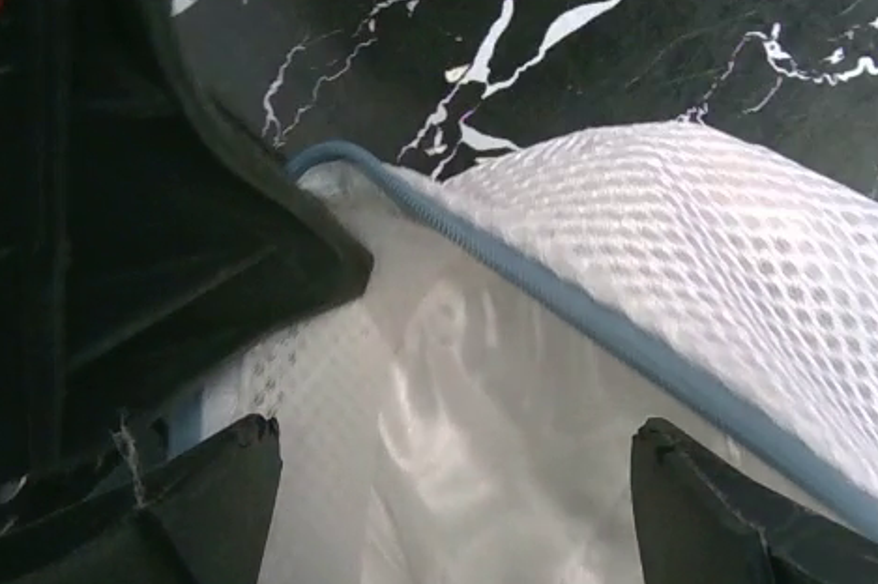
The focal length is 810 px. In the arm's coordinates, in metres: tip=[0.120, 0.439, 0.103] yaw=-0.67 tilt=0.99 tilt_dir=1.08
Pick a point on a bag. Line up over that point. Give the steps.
Bag: pixel (637, 276)
Where the gripper would land: (505, 431)
Gap right in the image: about 0.036 m
Gap up in the image: about 0.026 m
Image right, in the arm's axes = (cos(yaw), sin(yaw)) = (cos(-0.67), sin(-0.67)) = (0.784, -0.621)
Image up, in the arm's axes = (-sin(yaw), cos(yaw)) = (0.621, 0.784)
Move = gap right * image right + gap up * image up = 0.036 * (0.784, -0.621) + 0.026 * (0.621, 0.784) = (0.044, -0.002) m
New position = tip + move = (0.120, 0.439) + (0.044, -0.002) = (0.164, 0.437) m
Length of the move = sqrt(0.044^2 + (-0.002)^2) = 0.044 m
Lined up to begin with (within 0.02 m)? 0.044 >= 0.02, so no
